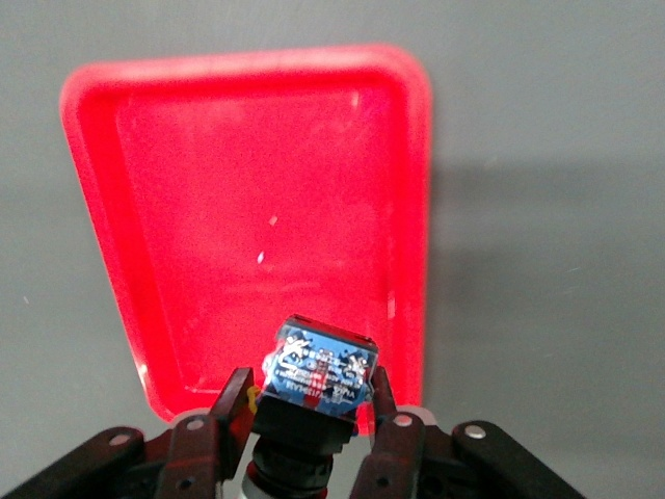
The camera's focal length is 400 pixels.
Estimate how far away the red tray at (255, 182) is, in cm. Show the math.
Actual span: about 27.1 cm
Edges: (100, 244), (426, 222)
Apparent span = sqrt((426 - 100)^2 + (244 - 222)^2) = 327 px
Distance from the camera = focal length * actual span / apparent span = 400 * 27.1 / 327 = 33.1 cm
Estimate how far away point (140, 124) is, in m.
0.320
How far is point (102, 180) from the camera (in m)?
0.324
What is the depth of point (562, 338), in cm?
36.1
